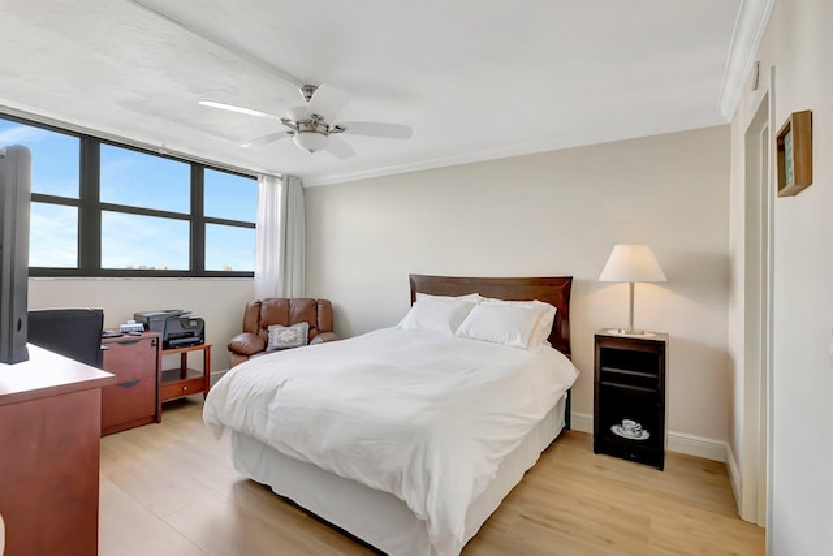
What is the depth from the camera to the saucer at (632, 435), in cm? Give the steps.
Edges: (610, 429), (650, 436)
Actual size across the line of sight ≈ 29.5 cm
Size in pixels = √((650 - 610)² + (436 - 429)²) = 41 px
Focal length ≈ 390 px
Distance = focal length × actual size / size in pixels = 390 × 29.5 / 41 = 280.6 cm
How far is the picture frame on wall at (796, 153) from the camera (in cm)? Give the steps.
Edges: (794, 112), (794, 195)
Actual size across the line of sight ≈ 26.0 cm
Size in pixels = 195 - 112 = 83 px
Distance = focal length × actual size / size in pixels = 390 × 26.0 / 83 = 122.2 cm
